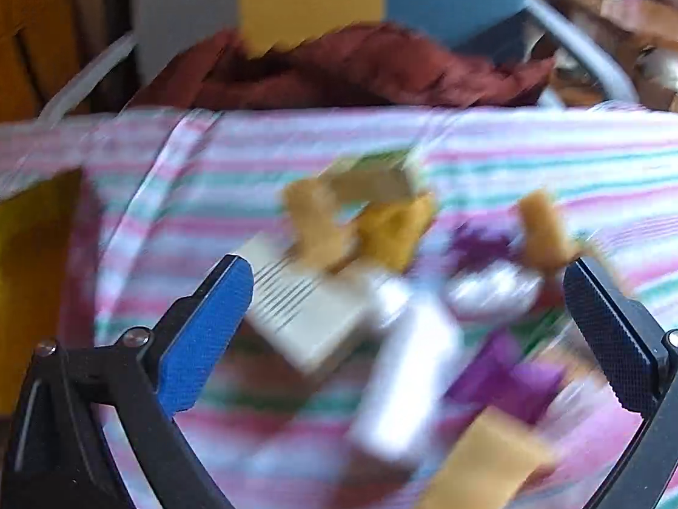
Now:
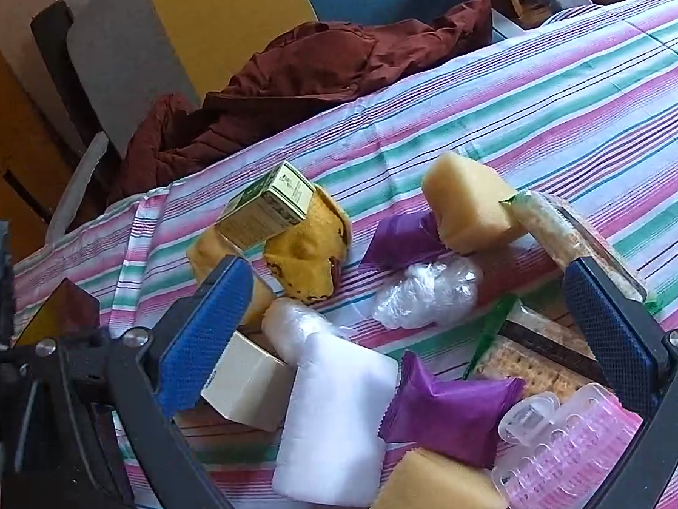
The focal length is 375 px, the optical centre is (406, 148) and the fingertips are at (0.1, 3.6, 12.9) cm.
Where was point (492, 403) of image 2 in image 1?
[549, 381]
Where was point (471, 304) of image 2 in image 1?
[528, 308]
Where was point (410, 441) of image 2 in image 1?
[482, 403]
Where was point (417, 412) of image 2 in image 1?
[490, 380]
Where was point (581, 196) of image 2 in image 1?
[611, 255]
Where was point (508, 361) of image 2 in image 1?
[558, 352]
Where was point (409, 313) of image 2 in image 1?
[479, 304]
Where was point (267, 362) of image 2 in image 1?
[353, 319]
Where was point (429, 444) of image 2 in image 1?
[499, 405]
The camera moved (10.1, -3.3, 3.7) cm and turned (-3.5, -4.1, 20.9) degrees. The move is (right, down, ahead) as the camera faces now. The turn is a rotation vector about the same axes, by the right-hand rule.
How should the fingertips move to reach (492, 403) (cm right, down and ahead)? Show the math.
In image 1: (549, 381)
Lens distortion: too large to triangulate
Depth by eye ≈ 14.8 cm
Right of the camera ≈ 4.1 cm
Down from the camera ≈ 12.4 cm
From the fingertips = (right, down, depth) - fingertips = (4.1, 12.4, 14.8) - (0.1, 3.6, 12.9) = (4.0, 8.8, 1.9) cm
Between the fingers? no
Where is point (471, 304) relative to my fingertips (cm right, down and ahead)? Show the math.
In image 1: (528, 308)
Lens distortion: too large to triangulate
Depth by eye ≈ 20.4 cm
Right of the camera ≈ 3.8 cm
Down from the camera ≈ 9.1 cm
From the fingertips = (right, down, depth) - fingertips = (3.8, 9.1, 20.4) - (0.1, 3.6, 12.9) = (3.7, 5.5, 7.5) cm
Between the fingers? no
